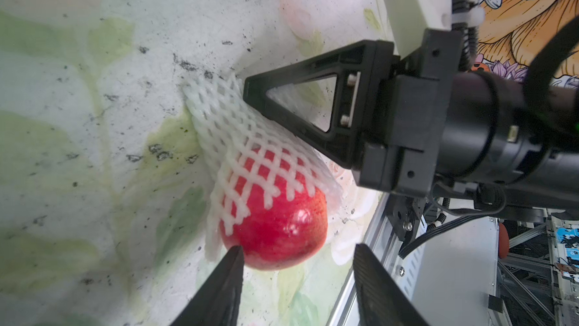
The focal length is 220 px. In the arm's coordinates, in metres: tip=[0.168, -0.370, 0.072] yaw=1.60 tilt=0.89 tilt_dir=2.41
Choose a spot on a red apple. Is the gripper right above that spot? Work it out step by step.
Red apple: pixel (279, 225)
Spot straight below the gripper: (295, 255)
Offset right in the picture ≈ -0.009 m
Offset up in the picture ≈ 0.013 m
Picture right, in the arm's axes = (cos(yaw), sin(yaw)) = (cos(1.60), sin(1.60)) = (-0.029, 1.000)
Picture up, in the arm's axes = (-sin(yaw), cos(yaw)) = (-1.000, -0.029)
Move = offset right * picture right + offset up * picture up = -0.009 * (-0.029, 1.000) + 0.013 * (-1.000, -0.029) = (-0.013, -0.009) m
Target = tip + move = (0.168, -0.370) + (-0.013, -0.009) = (0.155, -0.379) m
Distance to move = sqrt((-0.013)^2 + (-0.009)^2) = 0.016 m
Lined up (within 0.02 m)? 0.016 < 0.02, so yes
